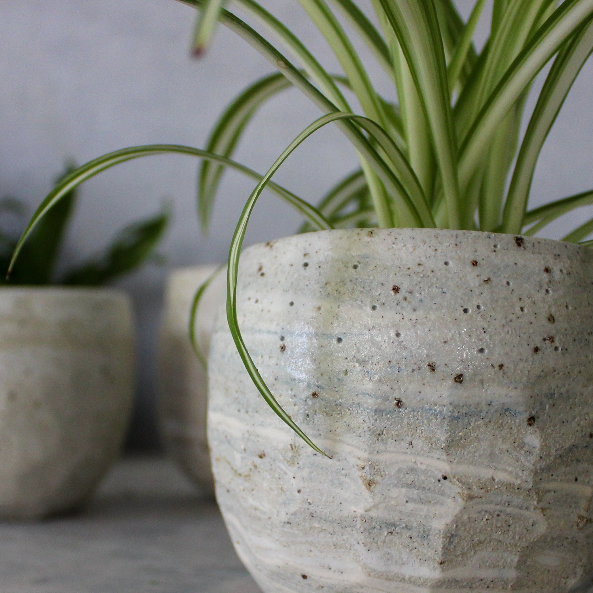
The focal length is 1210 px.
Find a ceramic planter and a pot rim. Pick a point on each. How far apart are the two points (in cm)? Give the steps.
Ceramic planter: pixel (428, 426), depth ≈ 29.9 cm
Pot rim: pixel (417, 230), depth ≈ 30.7 cm
Gap in the image plane ≈ 5.0 cm
Depth gap = 30.7 - 29.9 = 0.8 cm
Distance = √(gap in the image plane² + depth gap²) = √(5.0² + 0.8²) = 5.1 cm
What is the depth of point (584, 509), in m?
0.311
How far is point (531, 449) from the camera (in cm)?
30.1
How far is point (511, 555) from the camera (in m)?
0.306
